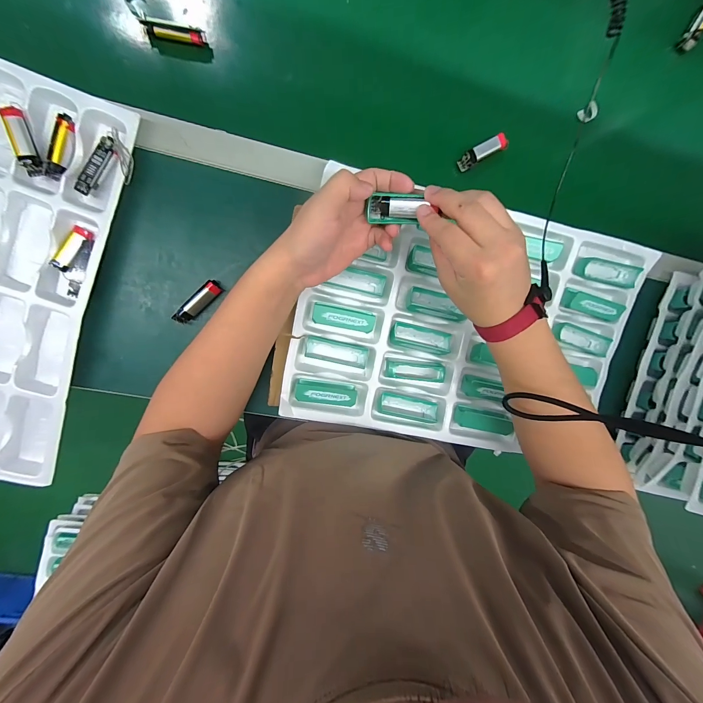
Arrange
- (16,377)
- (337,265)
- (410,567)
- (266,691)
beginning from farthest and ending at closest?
(16,377) → (337,265) → (410,567) → (266,691)

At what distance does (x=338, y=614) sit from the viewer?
0.177 m

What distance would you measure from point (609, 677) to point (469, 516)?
11.6 centimetres

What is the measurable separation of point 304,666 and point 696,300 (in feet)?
2.012

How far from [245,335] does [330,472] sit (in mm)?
163

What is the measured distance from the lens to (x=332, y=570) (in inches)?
7.93

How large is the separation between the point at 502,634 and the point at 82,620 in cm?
24.2

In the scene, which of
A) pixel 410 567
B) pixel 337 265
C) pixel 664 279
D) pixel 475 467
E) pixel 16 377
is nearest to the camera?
pixel 410 567

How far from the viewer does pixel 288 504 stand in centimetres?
24.3

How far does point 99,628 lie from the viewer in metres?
0.162

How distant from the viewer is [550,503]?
318 millimetres

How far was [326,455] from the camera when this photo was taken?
0.331m

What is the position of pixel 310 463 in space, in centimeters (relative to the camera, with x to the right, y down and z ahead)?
(-4.1, 11.2, 30.2)

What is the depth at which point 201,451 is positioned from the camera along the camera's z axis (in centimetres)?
30.6

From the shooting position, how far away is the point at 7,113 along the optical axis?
320 mm

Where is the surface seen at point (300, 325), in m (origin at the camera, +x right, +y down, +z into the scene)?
(-0.064, -0.033, 0.378)

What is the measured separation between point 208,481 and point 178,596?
118 mm

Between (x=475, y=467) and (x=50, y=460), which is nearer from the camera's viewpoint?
(x=50, y=460)

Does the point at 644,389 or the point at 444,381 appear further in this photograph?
the point at 644,389

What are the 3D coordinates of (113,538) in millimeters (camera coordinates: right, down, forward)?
(-169, 133, 214)

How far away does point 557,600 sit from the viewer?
21.8 centimetres

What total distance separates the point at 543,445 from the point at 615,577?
0.409ft

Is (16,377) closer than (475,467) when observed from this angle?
Yes
